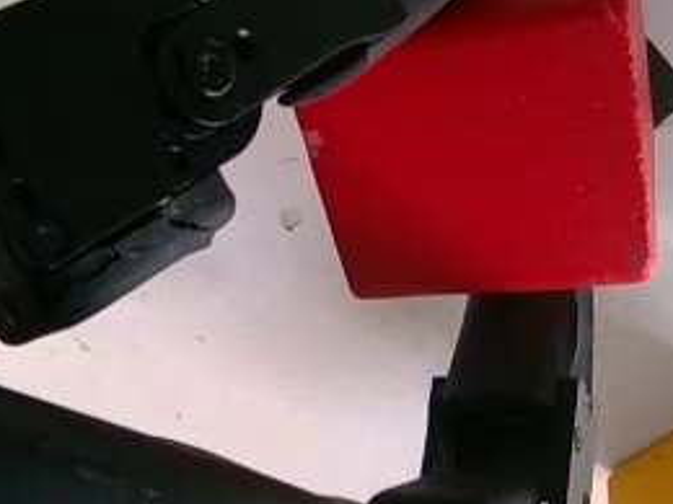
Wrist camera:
the spot at 604,125 vs the spot at 638,456 nearer:
spot at 604,125
the spot at 322,308 depth (inches):
9.6
the spot at 604,125 ↔ the spot at 622,171 distance (inches):
0.3
greater camera distance (the spot at 518,187, the spot at 42,373):
spot at 42,373
